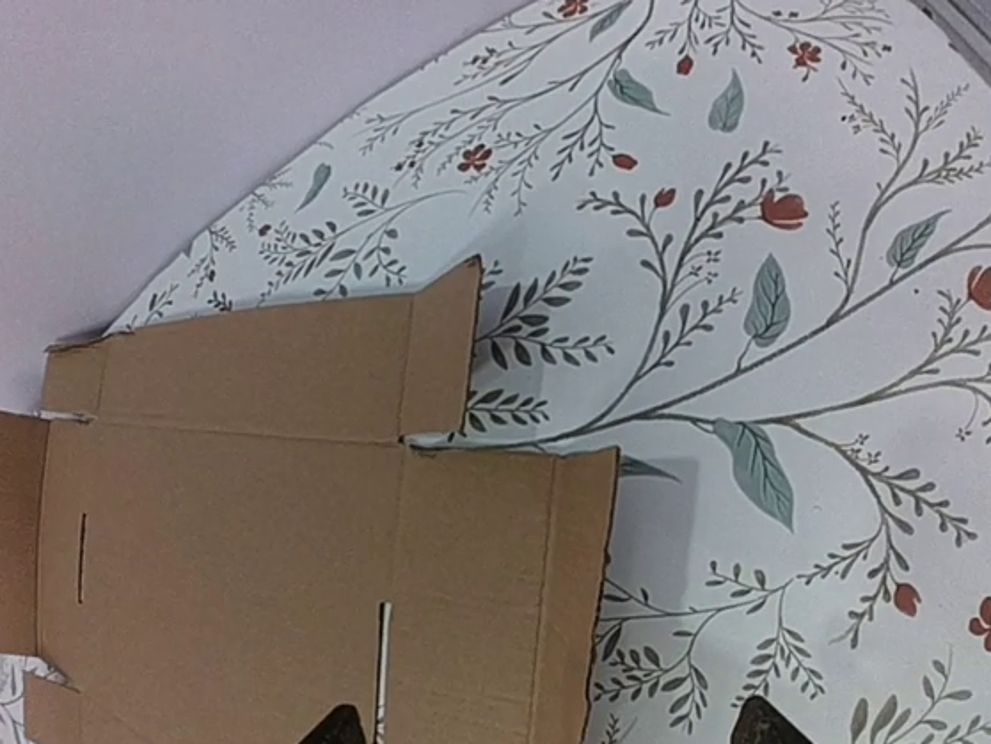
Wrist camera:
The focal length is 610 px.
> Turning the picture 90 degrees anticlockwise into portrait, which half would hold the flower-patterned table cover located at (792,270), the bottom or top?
Top
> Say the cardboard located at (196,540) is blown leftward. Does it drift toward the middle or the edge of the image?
The edge
